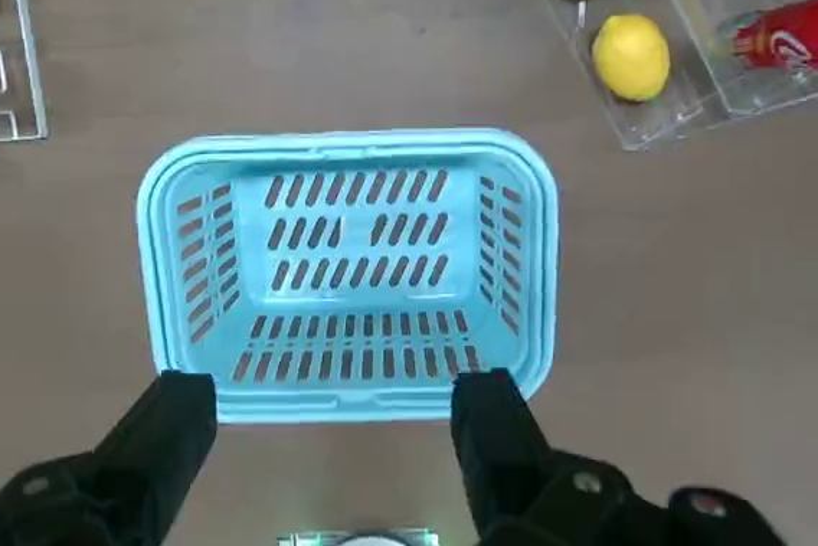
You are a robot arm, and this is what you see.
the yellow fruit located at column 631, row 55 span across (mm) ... 71
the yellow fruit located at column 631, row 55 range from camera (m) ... 0.51
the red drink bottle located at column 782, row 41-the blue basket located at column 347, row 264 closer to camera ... red drink bottle
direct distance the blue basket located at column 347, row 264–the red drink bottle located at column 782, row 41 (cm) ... 43
